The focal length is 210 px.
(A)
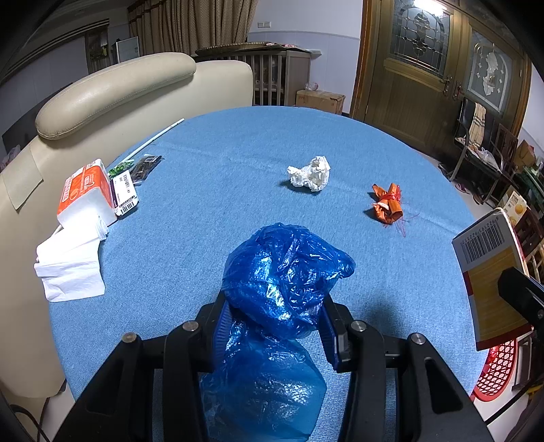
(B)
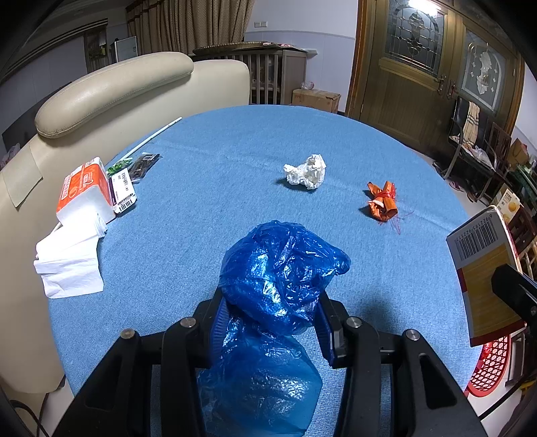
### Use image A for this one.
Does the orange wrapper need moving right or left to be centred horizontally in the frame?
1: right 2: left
2

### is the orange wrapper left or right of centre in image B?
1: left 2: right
2

